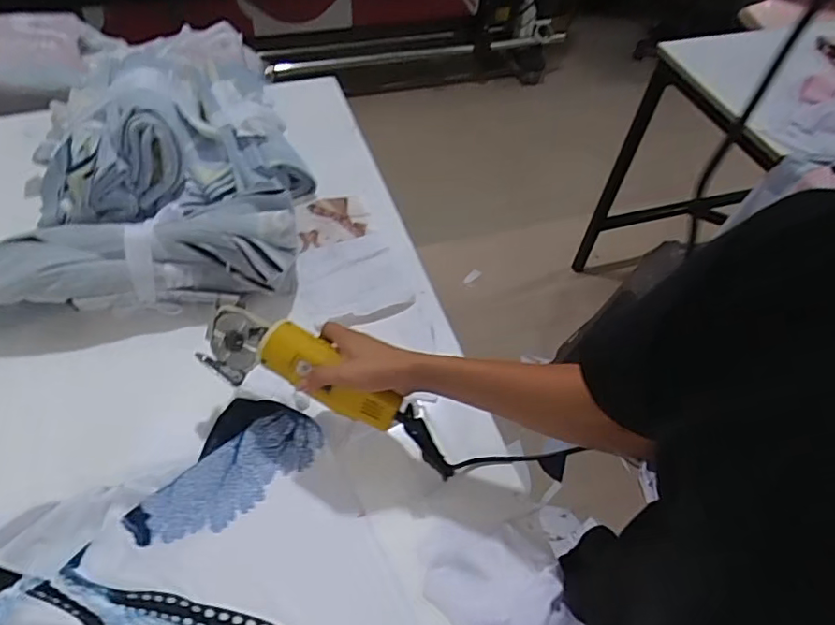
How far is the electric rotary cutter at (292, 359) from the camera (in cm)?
61.5
